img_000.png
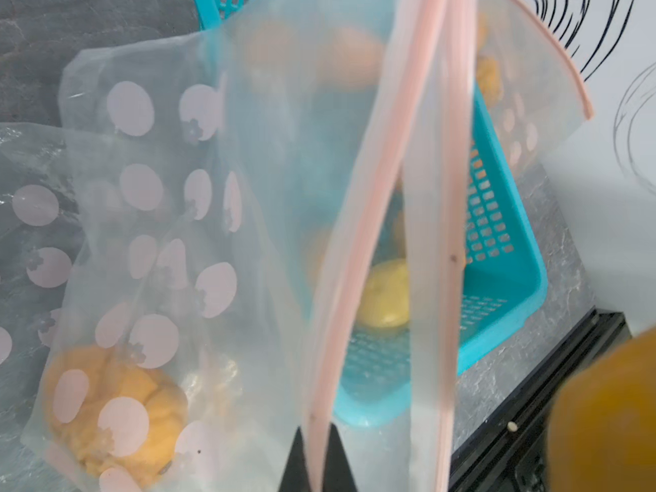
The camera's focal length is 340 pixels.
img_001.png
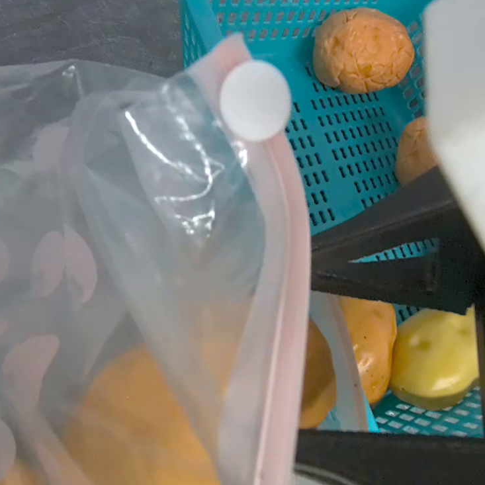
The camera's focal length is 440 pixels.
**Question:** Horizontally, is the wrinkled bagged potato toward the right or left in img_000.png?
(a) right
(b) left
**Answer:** (b)

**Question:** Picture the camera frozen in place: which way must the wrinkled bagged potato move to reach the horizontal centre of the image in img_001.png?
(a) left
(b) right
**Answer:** (a)

